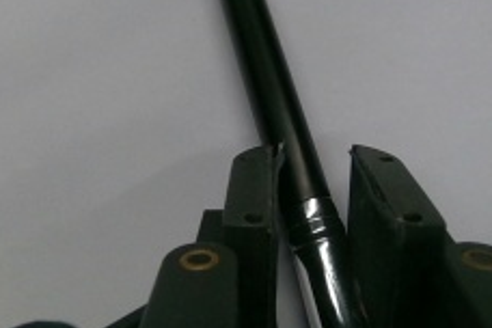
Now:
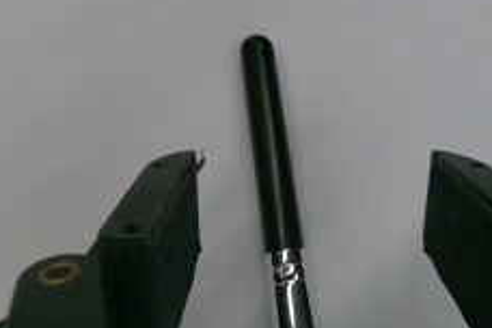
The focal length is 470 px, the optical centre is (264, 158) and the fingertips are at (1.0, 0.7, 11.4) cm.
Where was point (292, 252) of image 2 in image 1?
[321, 203]
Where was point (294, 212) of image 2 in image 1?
[312, 153]
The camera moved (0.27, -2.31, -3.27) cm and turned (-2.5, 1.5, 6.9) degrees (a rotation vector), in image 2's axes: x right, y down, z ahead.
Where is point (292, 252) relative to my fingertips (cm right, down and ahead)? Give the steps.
Match in image 1: (321, 203)
Lens distortion: small
Corrected for the turn = (321, 203) rotated by (2.5, -1.5, -6.9) degrees = (312, 176)
Shift in y = 176 - 252 = -76 px
Pixels from centre = 176 - 158 = 18 px
Depth = (focal length * move down - pixels from centre * move ahead) / shift = (470 * (-2.31) - 18 * (-3.27)) / (-76) = (-1085.7 - (-58.86)) / (-76) = -1026.84 / (-76) = 13.5 cm
Right of the camera = (x - centre x) * depth / focal length = (292 - 264) * 13.5 / 470 = 0.8 cm
Down from the camera = (y - centre y) * depth / focal length = (252 - 158) * 13.5 / 470 = 2.7 cm
From the fingertips = (right, down, depth) - fingertips = (0.8, 2.7, 13.5) - (1.0, 0.7, 11.4) = (-0.2, 2.0, 2.1) cm
Between the fingers? no
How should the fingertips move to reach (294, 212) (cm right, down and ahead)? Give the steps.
Match in image 1: (312, 153)
Lens distortion: small
Corrected for the turn = (312, 153) rotated by (2.5, -1.5, -6.9) degrees = (298, 128)
Shift in y = 128 - 212 = -84 px
Pixels from centre = 128 - 158 = -30 px
Depth = (focal length * move down - pixels from centre * move ahead) / shift = (470 * (-2.31) - (-30) * (-3.27)) / (-84) = (-1085.7 - 98.1) / (-84) = -1183.8 / (-84) = 14.1 cm
Right of the camera = (x - centre x) * depth / focal length = (294 - 264) * 14.1 / 470 = 0.9 cm
Down from the camera = (y - centre y) * depth / focal length = (212 - 158) * 14.1 / 470 = 1.6 cm
From the fingertips = (right, down, depth) - fingertips = (0.9, 1.6, 14.1) - (1.0, 0.7, 11.4) = (-0.1, 0.9, 2.7) cm
Between the fingers? no
